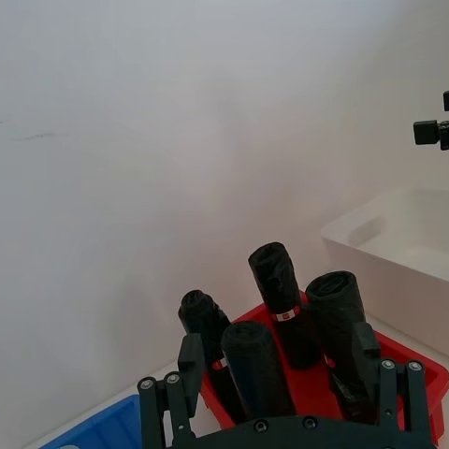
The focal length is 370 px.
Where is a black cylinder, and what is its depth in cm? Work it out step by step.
Location: (249, 346)
Edge pixels: (234, 379), (281, 363)
Apparent span = √((281 − 234)² + (379 − 363)²) = 50 px
Physical span ≈ 3.9 cm
Depth = focal length × physical span / apparent span = 370 × 3.9 / 50 = 28.9 cm
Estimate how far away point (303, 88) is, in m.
0.566
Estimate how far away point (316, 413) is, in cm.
39.3
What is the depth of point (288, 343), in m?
0.432
